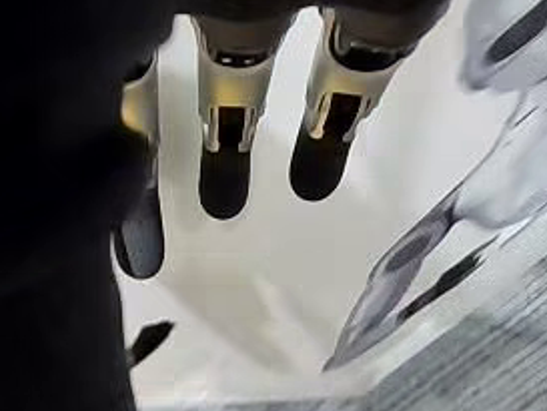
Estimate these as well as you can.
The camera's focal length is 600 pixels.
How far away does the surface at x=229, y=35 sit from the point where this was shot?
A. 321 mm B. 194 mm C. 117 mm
C. 117 mm

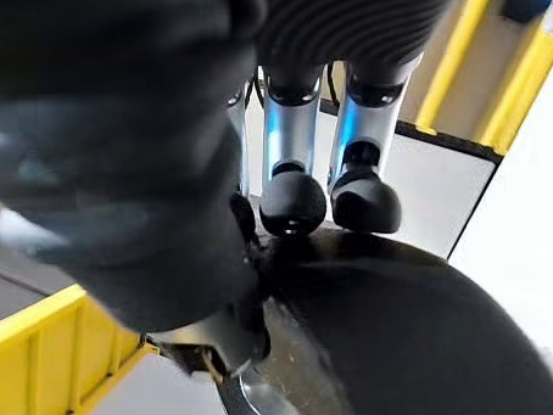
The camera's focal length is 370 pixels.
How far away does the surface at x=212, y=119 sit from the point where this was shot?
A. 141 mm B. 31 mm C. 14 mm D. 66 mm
D. 66 mm

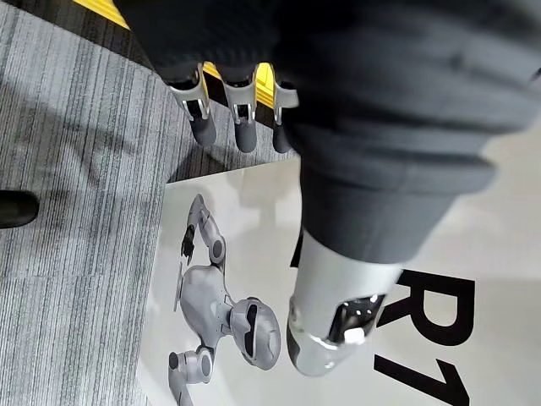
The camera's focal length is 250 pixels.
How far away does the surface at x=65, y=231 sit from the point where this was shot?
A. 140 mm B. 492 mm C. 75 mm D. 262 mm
B. 492 mm

